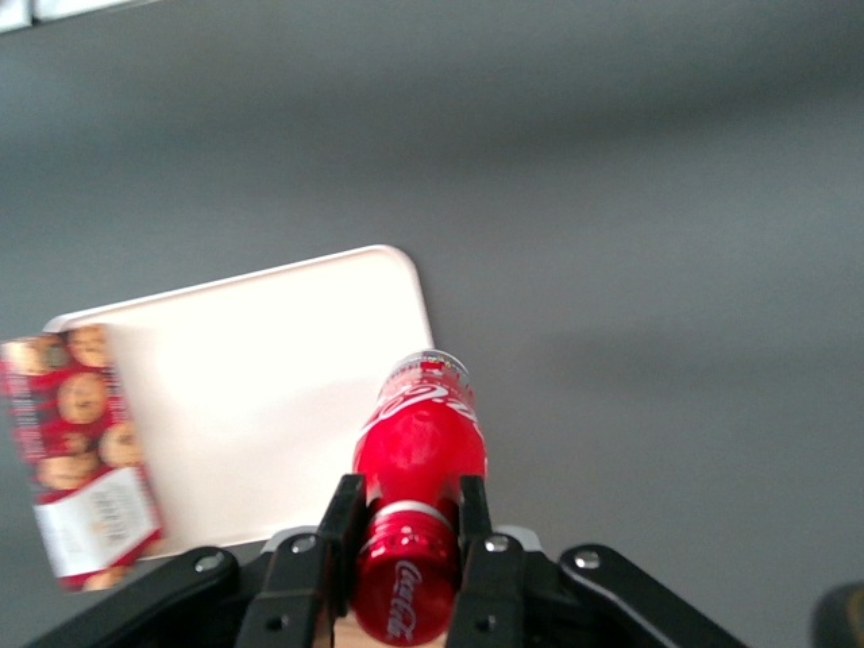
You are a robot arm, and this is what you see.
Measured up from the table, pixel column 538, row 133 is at 0 cm.
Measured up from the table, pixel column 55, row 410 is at 7 cm.
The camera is 49 cm above the table.
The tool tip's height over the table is 34 cm.
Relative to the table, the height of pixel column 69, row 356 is 5 cm.
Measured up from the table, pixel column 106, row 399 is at 3 cm.
